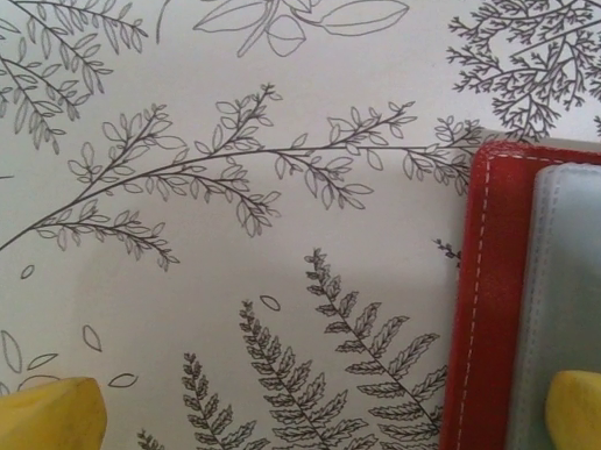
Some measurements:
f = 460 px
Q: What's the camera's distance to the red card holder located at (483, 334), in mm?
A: Roughly 96 mm.
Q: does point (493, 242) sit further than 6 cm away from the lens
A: Yes.
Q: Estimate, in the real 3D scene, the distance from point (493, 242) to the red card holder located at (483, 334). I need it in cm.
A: Roughly 2 cm.
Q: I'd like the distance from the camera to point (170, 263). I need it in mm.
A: Roughly 107 mm.
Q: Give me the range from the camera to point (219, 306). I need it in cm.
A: Roughly 11 cm.
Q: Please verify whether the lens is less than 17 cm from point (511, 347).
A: Yes.
